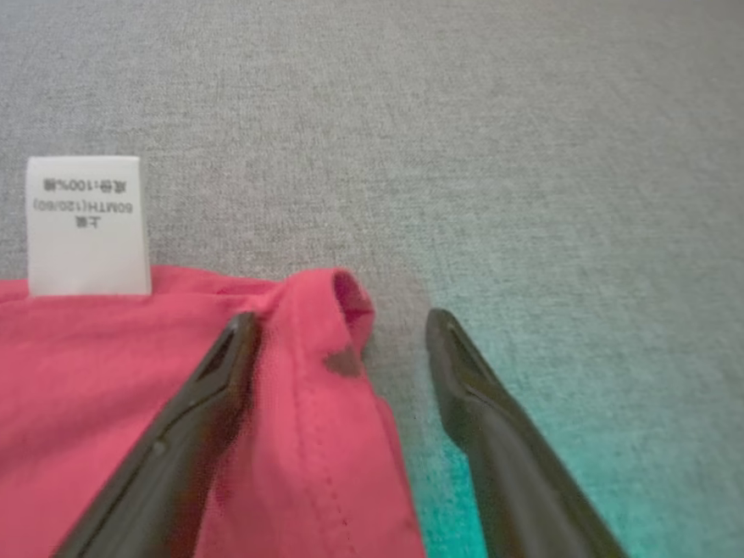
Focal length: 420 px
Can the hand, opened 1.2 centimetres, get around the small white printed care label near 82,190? no
